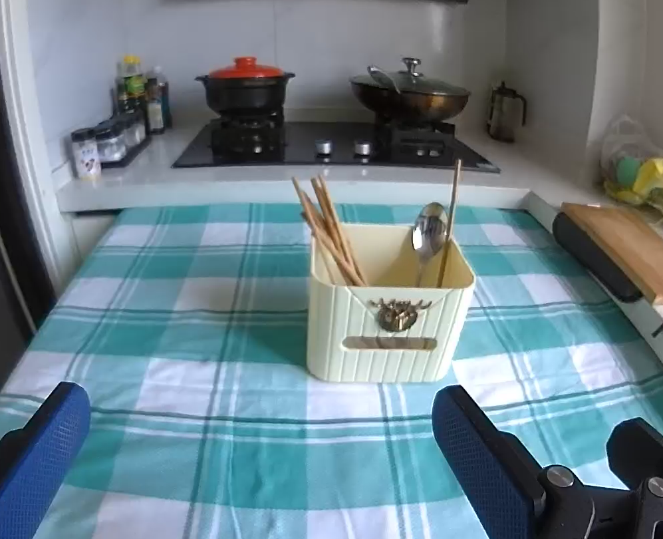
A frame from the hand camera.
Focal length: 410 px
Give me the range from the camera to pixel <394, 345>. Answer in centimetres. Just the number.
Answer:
40.4
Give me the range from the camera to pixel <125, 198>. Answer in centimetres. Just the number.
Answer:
74.9
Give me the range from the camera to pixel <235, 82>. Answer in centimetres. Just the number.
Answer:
87.4
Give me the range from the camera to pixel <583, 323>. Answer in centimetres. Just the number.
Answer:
53.2
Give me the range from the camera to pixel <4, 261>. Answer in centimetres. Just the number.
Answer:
71.3
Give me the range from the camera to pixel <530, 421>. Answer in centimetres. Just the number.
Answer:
39.0
